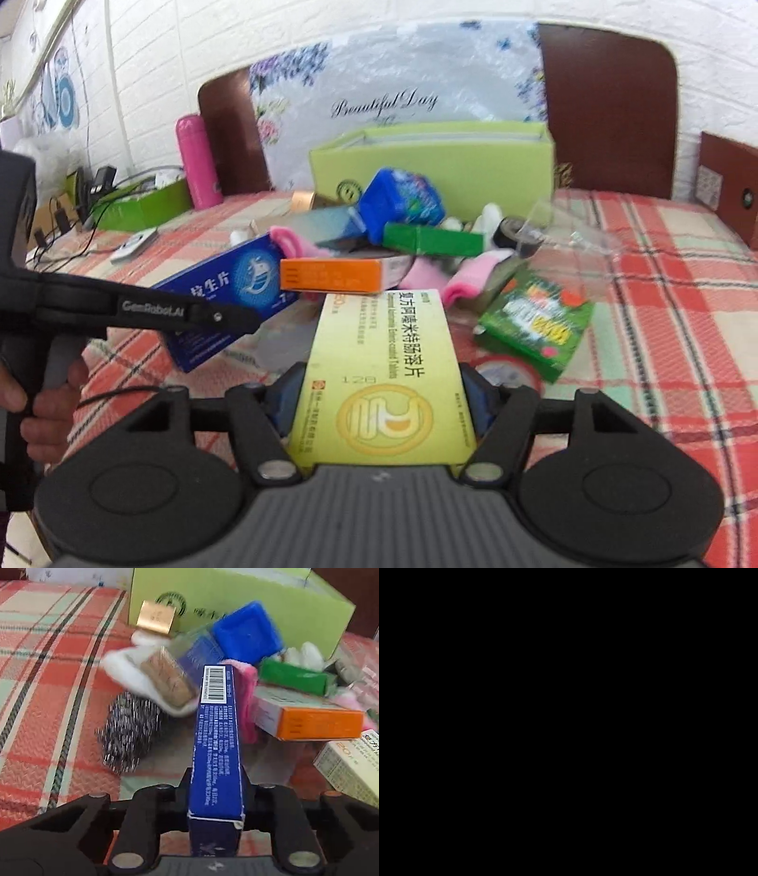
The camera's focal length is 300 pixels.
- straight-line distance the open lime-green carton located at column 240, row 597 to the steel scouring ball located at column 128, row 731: 0.22 metres
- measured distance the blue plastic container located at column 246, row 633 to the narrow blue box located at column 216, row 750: 0.18 metres
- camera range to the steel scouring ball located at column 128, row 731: 0.18 metres
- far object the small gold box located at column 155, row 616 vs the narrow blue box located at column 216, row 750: the small gold box
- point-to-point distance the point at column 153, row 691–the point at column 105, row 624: 0.19 metres
